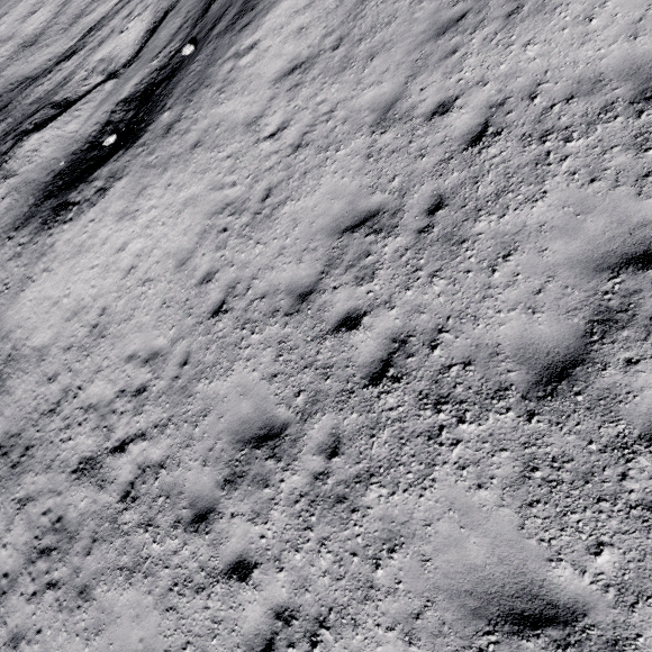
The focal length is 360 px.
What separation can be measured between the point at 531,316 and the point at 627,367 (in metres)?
1.10

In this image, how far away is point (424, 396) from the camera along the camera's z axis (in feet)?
16.1

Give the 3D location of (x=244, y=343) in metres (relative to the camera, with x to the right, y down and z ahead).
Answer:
(-1.59, 0.34, 7.04)

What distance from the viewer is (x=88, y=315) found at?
10.4 m

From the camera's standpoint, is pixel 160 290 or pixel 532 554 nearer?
pixel 532 554

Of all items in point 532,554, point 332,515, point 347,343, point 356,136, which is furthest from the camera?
point 356,136

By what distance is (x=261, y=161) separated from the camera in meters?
8.85

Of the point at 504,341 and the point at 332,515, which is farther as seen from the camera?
the point at 332,515

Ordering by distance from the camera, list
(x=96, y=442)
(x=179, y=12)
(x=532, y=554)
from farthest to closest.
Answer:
(x=179, y=12), (x=96, y=442), (x=532, y=554)

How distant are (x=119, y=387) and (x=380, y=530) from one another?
23.0 feet

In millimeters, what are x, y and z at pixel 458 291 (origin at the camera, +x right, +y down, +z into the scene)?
(1898, -491, 5156)

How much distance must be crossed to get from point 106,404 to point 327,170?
747 cm

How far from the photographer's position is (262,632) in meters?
5.00

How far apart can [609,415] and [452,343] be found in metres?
1.85

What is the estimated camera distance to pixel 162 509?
22.0 ft

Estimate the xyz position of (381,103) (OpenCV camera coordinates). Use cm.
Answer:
(112, -447, 723)

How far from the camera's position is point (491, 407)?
4433 mm

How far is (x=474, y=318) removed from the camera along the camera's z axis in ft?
16.1

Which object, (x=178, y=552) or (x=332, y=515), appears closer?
(x=332, y=515)

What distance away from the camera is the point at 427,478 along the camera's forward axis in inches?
179

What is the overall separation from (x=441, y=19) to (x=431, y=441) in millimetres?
7947

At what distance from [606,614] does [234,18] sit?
17233 millimetres

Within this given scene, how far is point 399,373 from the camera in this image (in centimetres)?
520
